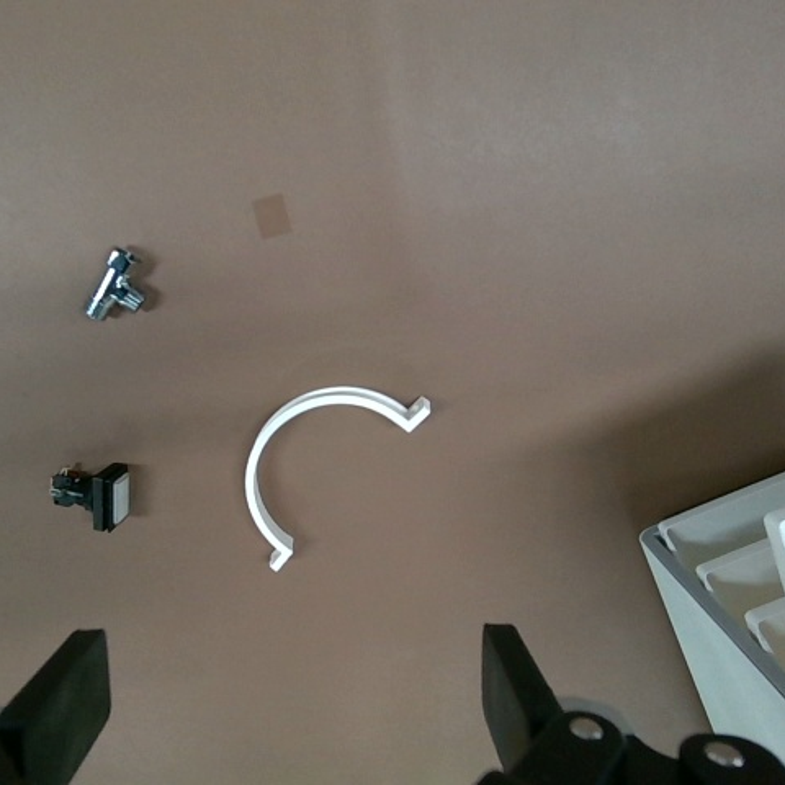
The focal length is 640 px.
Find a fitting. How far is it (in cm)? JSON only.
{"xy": [116, 283], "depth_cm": 48.2}
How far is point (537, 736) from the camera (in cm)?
11.0
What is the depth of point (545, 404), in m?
0.531
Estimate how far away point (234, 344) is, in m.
0.513
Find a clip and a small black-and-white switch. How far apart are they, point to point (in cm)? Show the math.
Clip: pixel (257, 465), depth ≈ 54.6 cm
Small black-and-white switch: pixel (92, 496), depth ≈ 52.3 cm
Difference across the image ≈ 13.6 cm
Depth difference = 54.6 - 52.3 = 2.3 cm
Straight-line distance = √(difference across the image² + depth difference²) = √(13.6² + 2.3²) = 13.8 cm
